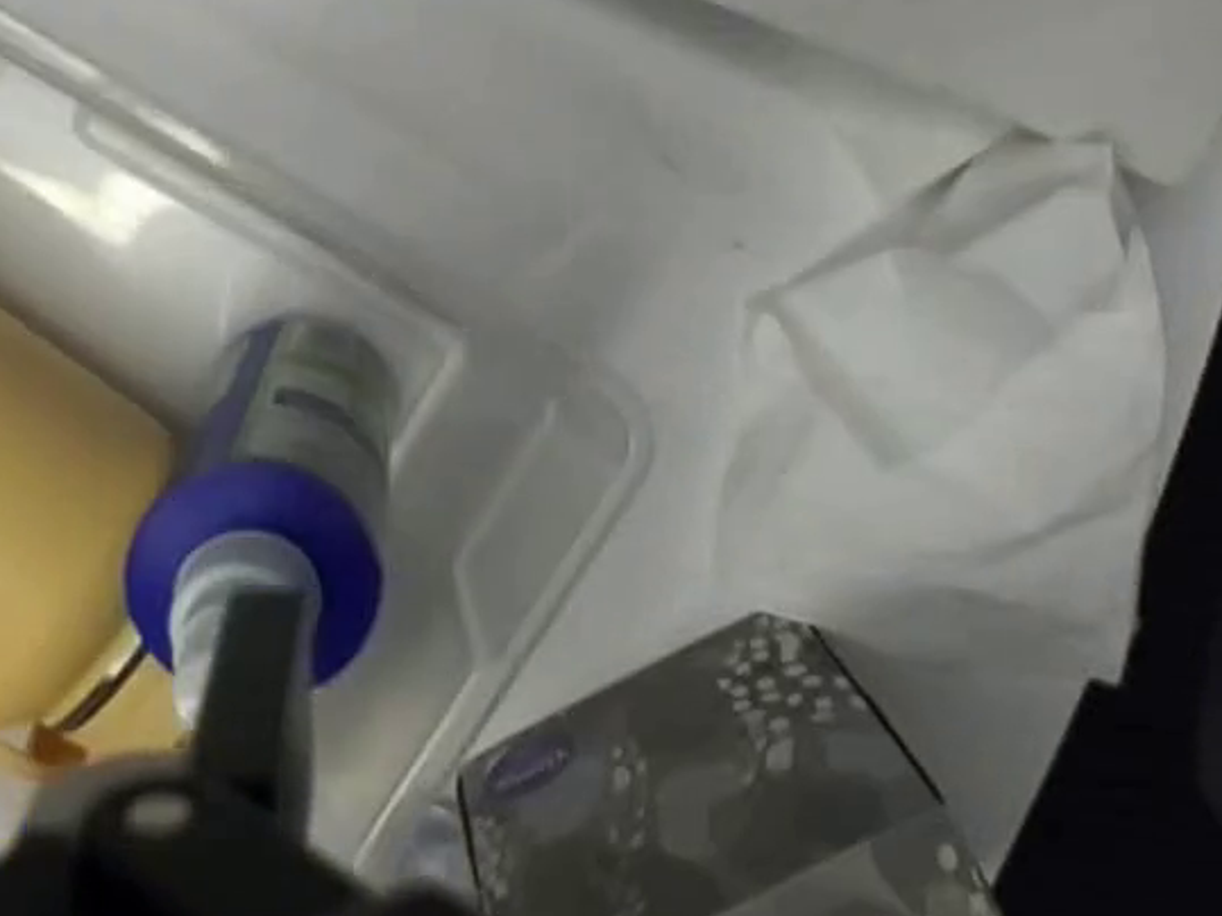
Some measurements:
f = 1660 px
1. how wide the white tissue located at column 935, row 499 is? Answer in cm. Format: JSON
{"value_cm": 11.1}
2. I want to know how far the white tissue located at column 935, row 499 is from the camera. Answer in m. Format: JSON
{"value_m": 0.474}
